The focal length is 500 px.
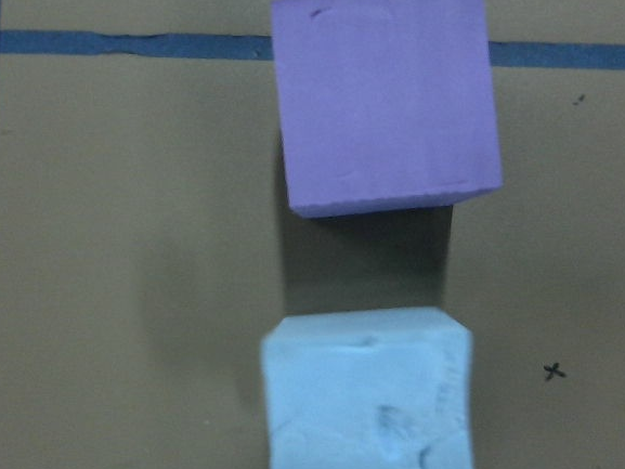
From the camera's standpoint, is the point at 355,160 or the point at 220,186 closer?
the point at 355,160

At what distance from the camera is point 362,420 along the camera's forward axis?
137mm

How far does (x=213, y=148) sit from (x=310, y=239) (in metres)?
0.053

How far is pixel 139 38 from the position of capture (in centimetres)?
20.3

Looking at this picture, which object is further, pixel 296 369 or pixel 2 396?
pixel 2 396

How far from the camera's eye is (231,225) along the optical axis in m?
0.200

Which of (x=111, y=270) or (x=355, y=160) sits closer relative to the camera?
(x=355, y=160)

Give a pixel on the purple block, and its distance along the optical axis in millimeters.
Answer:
(385, 95), 138 millimeters

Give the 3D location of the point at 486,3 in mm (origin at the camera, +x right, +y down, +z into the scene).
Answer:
(69, -92, 196)

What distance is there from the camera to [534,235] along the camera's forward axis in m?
0.194

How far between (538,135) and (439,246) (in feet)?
0.191

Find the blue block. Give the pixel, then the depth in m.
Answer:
[368, 400], 0.137 m

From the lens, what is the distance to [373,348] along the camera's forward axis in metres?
0.138

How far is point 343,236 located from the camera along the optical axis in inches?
7.79

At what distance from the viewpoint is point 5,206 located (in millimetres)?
205

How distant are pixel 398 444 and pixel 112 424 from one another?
0.123 m

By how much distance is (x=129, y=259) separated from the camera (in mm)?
202

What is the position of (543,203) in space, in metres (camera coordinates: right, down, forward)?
(0.090, -0.012, 0.194)

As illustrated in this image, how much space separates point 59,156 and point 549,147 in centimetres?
19.6
